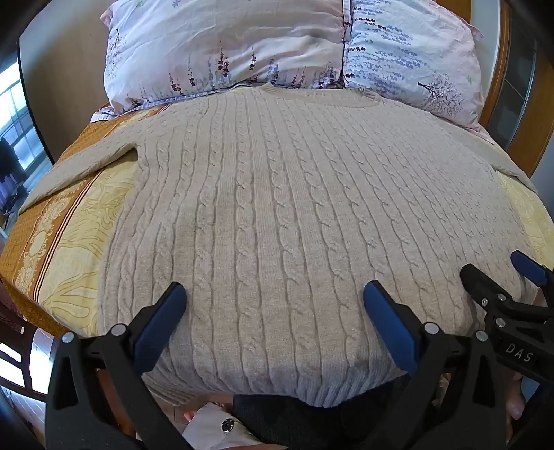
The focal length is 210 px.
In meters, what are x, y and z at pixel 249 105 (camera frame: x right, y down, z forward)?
(-0.038, -0.173, 0.268)

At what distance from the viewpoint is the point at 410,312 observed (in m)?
0.07

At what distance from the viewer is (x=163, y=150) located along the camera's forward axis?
0.608ft

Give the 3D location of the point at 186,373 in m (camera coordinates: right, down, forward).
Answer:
(-0.045, 0.075, 0.082)

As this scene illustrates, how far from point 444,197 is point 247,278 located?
0.19 meters

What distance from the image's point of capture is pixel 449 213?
0.463ft

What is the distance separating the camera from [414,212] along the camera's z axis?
141mm

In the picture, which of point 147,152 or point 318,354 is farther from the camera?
point 147,152

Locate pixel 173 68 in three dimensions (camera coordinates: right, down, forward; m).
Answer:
(-0.187, -0.288, 0.275)

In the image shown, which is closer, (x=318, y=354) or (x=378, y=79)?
(x=318, y=354)

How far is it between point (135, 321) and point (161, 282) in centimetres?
4.1

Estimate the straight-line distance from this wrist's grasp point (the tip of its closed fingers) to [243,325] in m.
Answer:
0.04

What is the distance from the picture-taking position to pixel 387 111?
0.28 m

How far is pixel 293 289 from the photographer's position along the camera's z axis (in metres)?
0.11

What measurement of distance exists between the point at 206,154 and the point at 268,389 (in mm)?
189

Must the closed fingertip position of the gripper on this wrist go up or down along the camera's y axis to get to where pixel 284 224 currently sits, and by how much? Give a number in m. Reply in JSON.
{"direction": "up", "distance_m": 0.036}

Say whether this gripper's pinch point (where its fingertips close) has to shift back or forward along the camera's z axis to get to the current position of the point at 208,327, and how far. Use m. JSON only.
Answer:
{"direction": "back", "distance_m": 0.036}

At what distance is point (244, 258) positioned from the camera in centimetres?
12.0

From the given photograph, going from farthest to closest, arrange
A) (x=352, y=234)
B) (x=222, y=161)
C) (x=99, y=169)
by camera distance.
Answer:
(x=99, y=169), (x=222, y=161), (x=352, y=234)

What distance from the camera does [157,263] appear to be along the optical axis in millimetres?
111

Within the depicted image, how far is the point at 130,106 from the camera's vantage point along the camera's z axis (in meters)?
0.33

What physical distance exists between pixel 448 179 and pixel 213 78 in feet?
1.32

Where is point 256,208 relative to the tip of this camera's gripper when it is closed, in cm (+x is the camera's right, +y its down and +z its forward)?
(-1.2, -4.6, 1.0)

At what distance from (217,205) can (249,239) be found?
0.119 ft

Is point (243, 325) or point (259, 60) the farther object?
point (259, 60)

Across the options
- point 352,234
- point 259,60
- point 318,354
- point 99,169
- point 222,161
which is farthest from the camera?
point 259,60

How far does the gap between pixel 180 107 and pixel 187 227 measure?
26.0 cm
